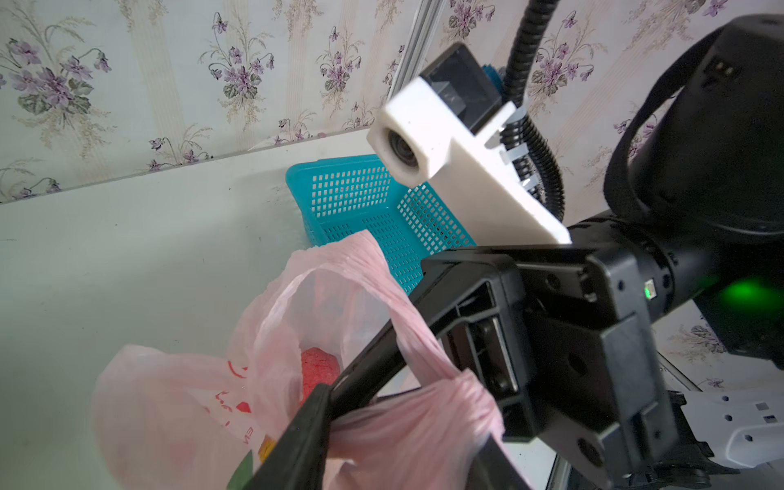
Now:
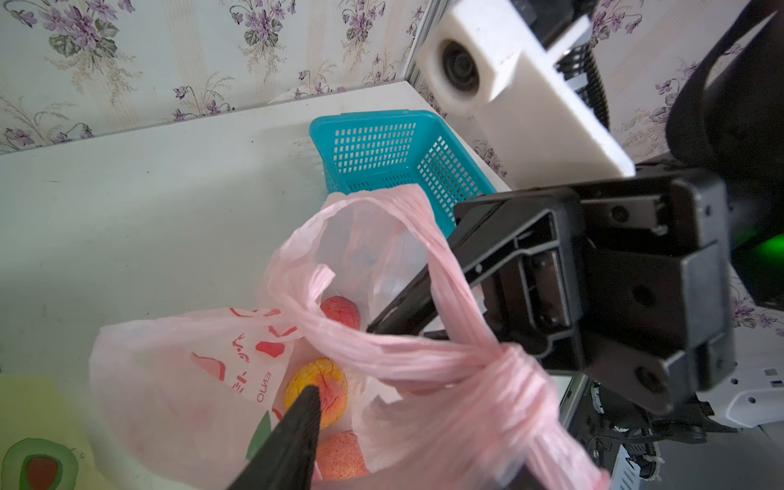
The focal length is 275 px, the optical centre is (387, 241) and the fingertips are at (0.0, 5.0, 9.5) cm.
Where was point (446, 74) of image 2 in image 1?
[394, 151]
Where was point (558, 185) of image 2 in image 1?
[505, 247]
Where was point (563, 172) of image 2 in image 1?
[509, 233]
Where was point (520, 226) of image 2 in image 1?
[461, 294]
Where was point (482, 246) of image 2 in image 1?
[434, 307]
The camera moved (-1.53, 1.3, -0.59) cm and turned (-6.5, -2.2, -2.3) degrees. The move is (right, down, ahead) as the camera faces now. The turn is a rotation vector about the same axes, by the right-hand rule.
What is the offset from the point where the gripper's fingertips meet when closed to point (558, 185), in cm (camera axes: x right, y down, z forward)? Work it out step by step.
Match in image 1: (505, 247)
Lens distortion: small, but non-square pixels can throw off triangulation
Depth by eye ≈ 12.0 cm
Right of the camera = (x - centre x) * depth / focal length = (558 - 387) * 12.0 / 275 = 7.5 cm
Down from the camera = (y - centre y) * depth / focal length = (185 - 241) * 12.0 / 275 = -2.4 cm
From the fingertips = (right, down, depth) - fingertips = (7.5, -2.4, 12.0) - (0.0, 5.0, 9.5) = (7.5, -7.4, 2.5) cm
Between the fingers? no
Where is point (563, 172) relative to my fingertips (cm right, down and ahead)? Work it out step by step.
Match in image 1: (509, 233)
Lens distortion: small, but non-square pixels can throw off triangulation
Depth by eye ≈ 11.4 cm
Right of the camera ≈ 7.3 cm
Down from the camera ≈ -2.7 cm
From the fingertips = (right, down, depth) - fingertips = (7.3, -2.7, 11.4) - (0.0, 5.0, 9.5) = (7.3, -7.7, 1.9) cm
Between the fingers? no
